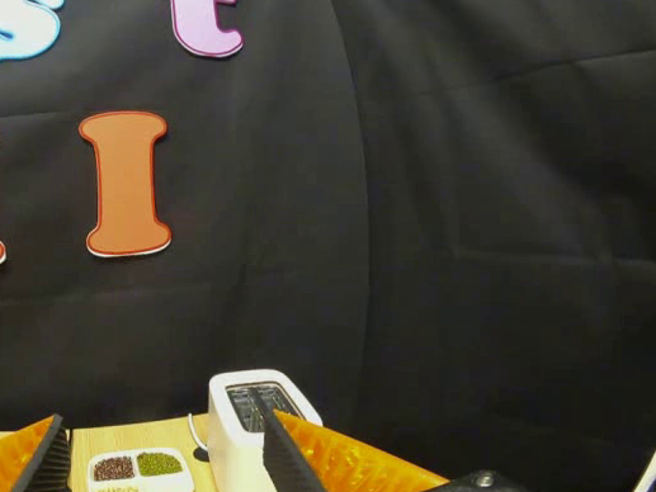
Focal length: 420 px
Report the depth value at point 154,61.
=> 67.1 cm or so.
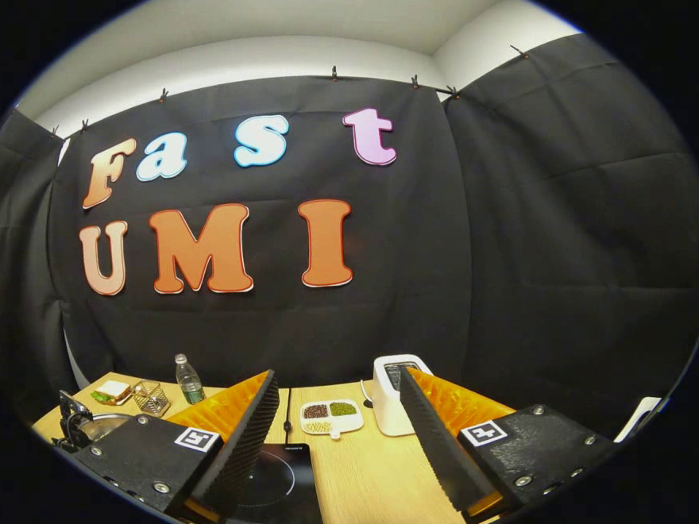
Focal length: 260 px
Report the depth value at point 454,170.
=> 86.4 cm or so.
